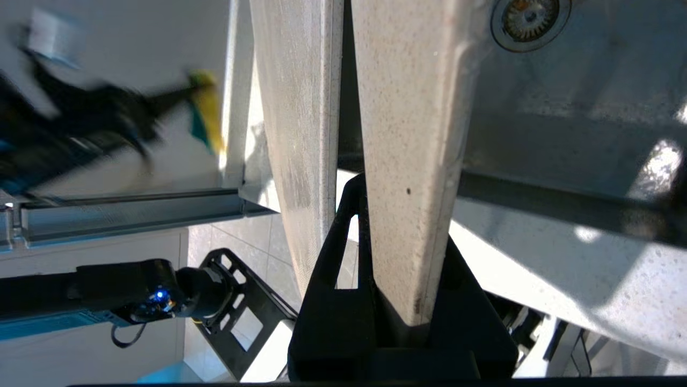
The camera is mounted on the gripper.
### How far would I have to move to get from point (533, 272) to point (522, 63) in a straight line? Use meters.
0.353 m

### Give the 3D distance separating point (349, 314) and point (69, 224). Use meters.
0.633 m

### In this picture, how far from the camera is point (249, 358)? Use meters.
0.588 m

### From where the camera stands, is point (69, 224) or point (655, 38) closer?
Point (655, 38)

### distance from point (249, 358) to point (476, 233)? Use meters.
0.436 m

### Say the depth of point (533, 272). Use meters.
0.365 m

